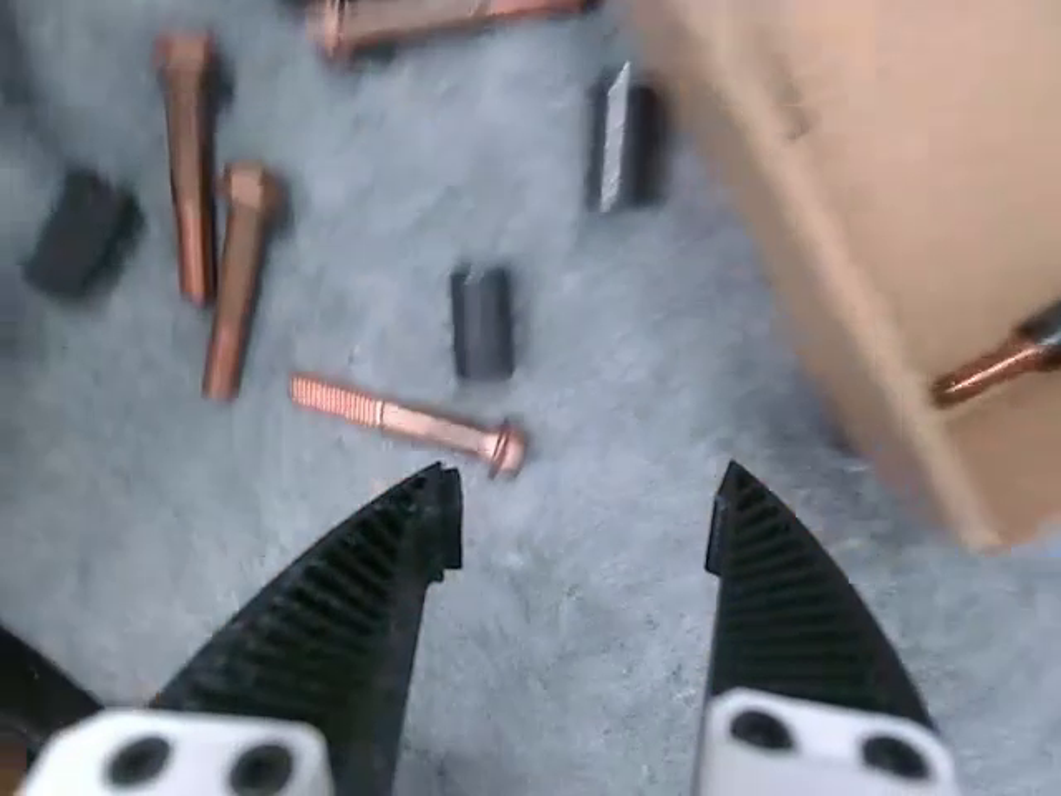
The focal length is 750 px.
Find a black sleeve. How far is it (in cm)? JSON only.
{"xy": [483, 320], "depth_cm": 22.3}
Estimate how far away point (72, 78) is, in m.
0.204
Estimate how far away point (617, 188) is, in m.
0.218
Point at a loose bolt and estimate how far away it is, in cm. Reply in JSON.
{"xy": [406, 423], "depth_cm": 23.4}
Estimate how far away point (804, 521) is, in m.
0.259
